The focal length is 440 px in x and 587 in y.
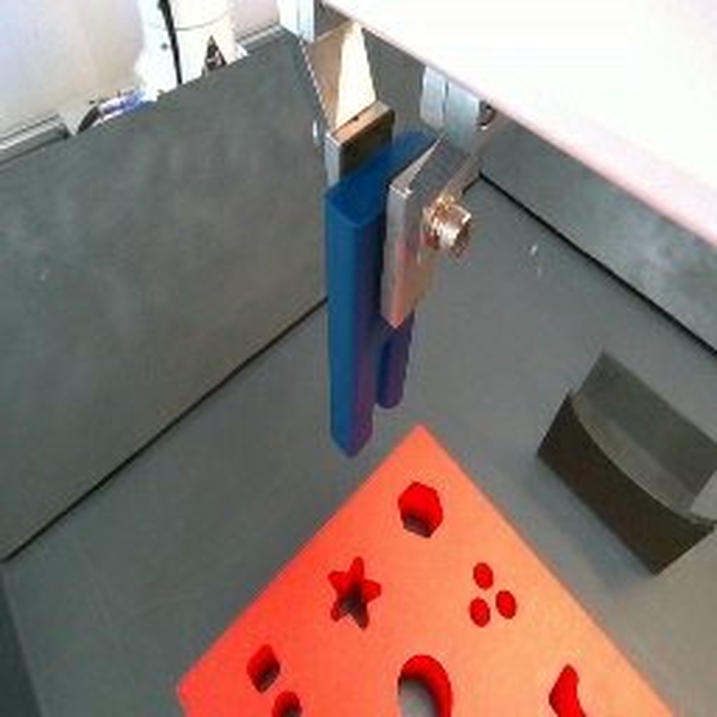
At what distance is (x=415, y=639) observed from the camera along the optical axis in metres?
0.293

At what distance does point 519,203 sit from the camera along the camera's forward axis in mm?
605

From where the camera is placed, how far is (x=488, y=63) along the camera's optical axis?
0.072m

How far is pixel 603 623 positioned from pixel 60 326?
48.5cm

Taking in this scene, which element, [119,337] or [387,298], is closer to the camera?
[387,298]

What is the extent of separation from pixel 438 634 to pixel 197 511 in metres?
0.218

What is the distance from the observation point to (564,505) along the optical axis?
1.292 ft

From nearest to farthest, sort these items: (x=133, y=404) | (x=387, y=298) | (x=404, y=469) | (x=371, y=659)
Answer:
(x=387, y=298) → (x=371, y=659) → (x=404, y=469) → (x=133, y=404)

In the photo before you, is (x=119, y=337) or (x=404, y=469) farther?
(x=119, y=337)

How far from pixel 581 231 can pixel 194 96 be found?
1.527 ft

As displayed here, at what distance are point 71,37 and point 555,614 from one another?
853mm

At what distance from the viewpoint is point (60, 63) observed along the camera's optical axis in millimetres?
679

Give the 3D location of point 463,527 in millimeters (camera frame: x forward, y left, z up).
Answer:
(331, -86, -94)

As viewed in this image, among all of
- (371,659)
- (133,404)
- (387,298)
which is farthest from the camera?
(133,404)

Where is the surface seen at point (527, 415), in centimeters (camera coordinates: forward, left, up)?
(43.9, -17.9, -4.1)

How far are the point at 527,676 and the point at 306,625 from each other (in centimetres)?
14.7

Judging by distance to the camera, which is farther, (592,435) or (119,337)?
(119,337)

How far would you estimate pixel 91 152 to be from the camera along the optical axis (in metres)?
0.379

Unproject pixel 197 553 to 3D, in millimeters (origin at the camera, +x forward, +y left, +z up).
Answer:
(368, 129, -121)

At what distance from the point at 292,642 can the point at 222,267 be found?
27.4 cm

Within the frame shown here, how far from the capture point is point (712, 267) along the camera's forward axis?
0.456m

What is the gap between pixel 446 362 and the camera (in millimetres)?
469

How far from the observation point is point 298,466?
1.339 feet
